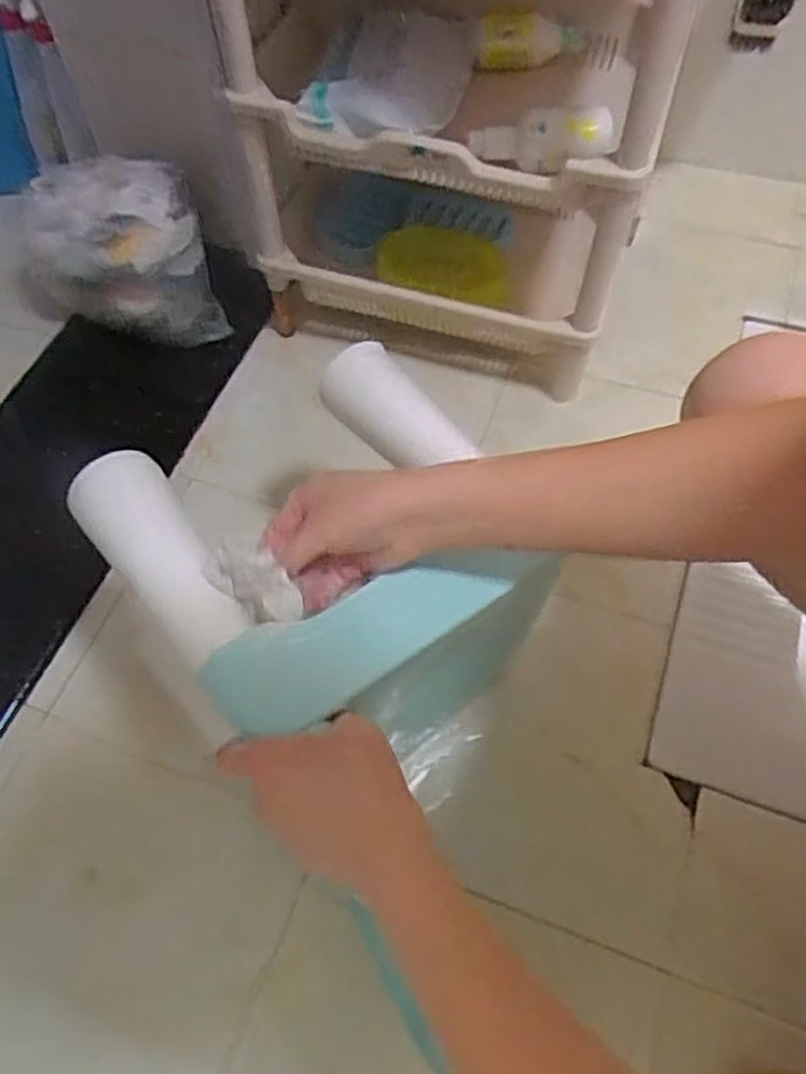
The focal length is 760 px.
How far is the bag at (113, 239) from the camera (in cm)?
93.7
